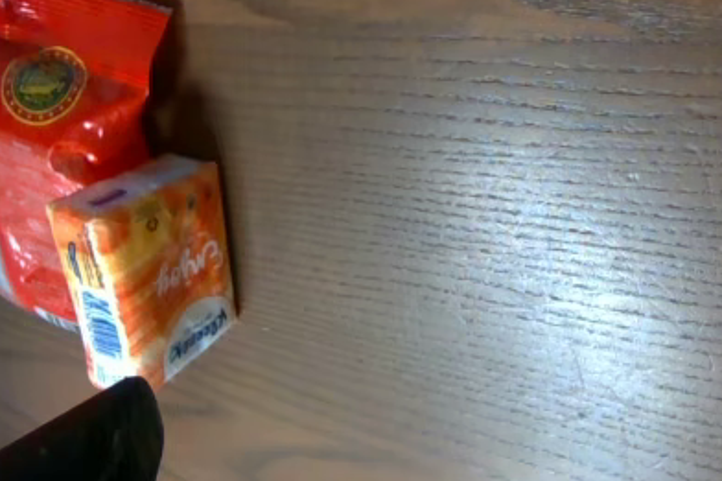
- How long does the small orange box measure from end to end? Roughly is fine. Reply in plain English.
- About 7 cm.
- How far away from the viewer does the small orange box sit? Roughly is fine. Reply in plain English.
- Somewhere near 19 cm.
